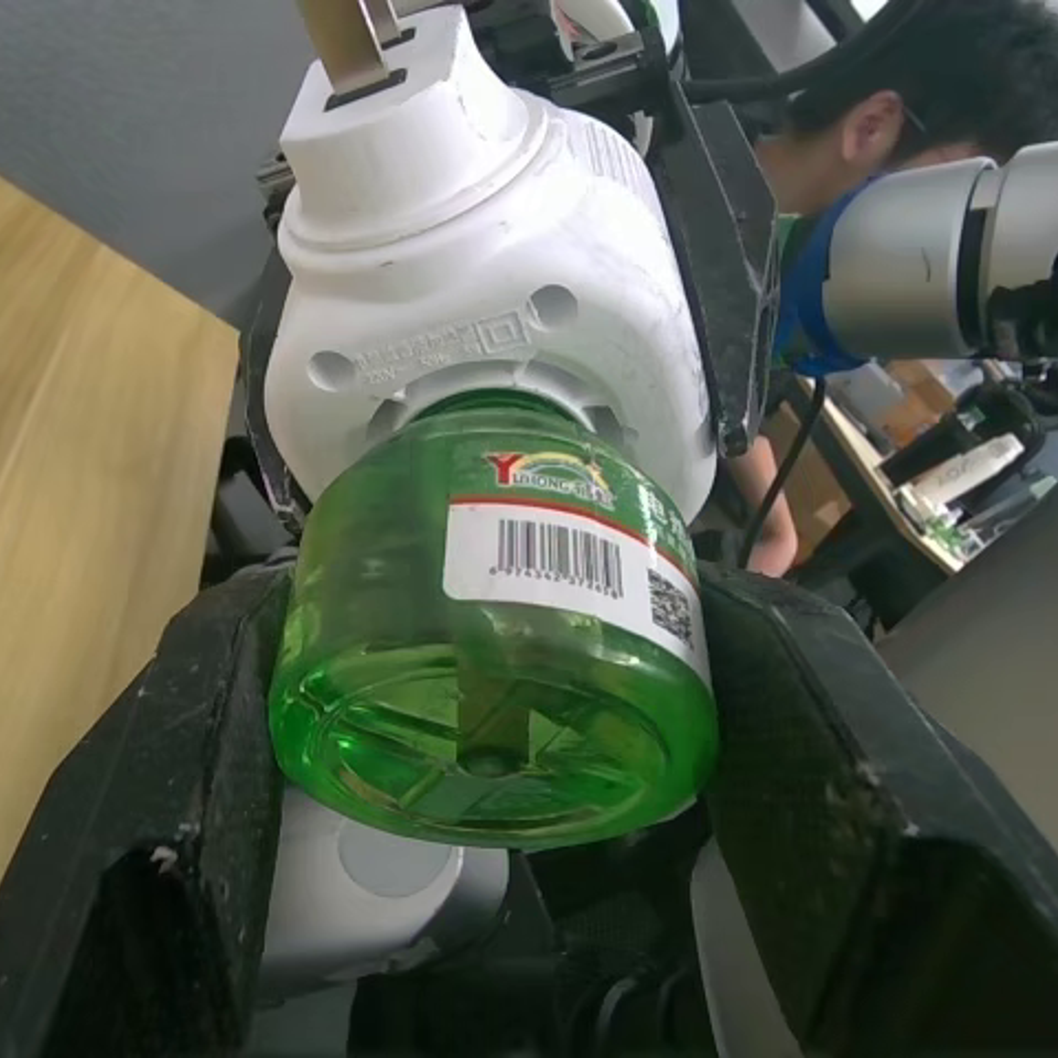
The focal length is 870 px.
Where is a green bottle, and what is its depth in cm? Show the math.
Pixel: (490, 682)
Edge pixels: (287, 620), (699, 620)
Span in pixels = 699 − 287 = 412 px
Physical span ≈ 3.7 cm
Distance from the camera = focal length × physical span / span in pixels = 870 × 3.7 / 412 = 7.8 cm
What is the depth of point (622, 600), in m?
0.073
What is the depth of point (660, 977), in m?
0.352
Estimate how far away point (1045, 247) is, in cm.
24.1
